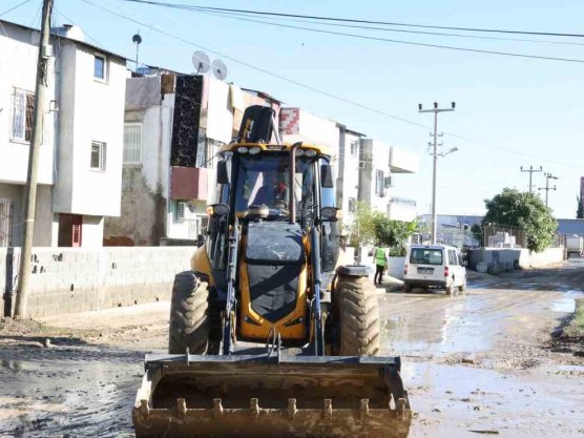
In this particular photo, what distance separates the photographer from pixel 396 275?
3903 cm

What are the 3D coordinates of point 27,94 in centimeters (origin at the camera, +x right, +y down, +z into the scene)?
(-773, -366, 2478)

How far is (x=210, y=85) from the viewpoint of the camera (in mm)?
32779

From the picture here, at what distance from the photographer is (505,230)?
61716 millimetres

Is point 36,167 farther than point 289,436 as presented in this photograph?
Yes

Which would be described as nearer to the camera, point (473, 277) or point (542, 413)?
point (542, 413)

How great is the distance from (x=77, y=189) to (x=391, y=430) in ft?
66.9

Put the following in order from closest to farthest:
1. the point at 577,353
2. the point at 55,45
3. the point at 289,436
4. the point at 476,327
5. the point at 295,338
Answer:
the point at 289,436
the point at 295,338
the point at 577,353
the point at 476,327
the point at 55,45

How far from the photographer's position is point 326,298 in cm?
941

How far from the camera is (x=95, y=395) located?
10.0 metres

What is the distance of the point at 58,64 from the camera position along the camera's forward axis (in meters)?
25.9

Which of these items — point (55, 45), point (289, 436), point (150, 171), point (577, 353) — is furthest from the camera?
point (150, 171)

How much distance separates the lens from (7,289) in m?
16.4

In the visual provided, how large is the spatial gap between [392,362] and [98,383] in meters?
4.84

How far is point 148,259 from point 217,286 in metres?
12.7

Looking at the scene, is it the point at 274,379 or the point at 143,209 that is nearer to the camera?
the point at 274,379

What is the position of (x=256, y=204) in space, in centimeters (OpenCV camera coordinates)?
(-41, -17, 989)

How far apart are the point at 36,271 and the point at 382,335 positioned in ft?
23.9

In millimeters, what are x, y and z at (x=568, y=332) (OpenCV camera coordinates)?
(5862, 2402, 17621)

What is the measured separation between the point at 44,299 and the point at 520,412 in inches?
439

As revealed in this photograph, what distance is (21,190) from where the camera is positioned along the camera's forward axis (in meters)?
25.6

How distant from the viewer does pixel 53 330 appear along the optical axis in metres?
16.1

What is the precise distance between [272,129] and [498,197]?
198 ft
